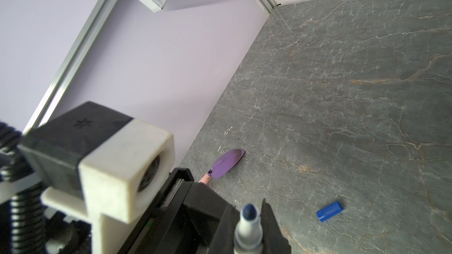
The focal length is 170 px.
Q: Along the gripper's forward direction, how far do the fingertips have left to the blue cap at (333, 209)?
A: 9.5 cm ahead.
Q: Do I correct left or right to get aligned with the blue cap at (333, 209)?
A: It's right for the blue cap at (333, 209).
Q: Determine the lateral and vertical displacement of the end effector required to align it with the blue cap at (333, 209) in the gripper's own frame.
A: Move the gripper 12.1 cm right and 12.7 cm down.
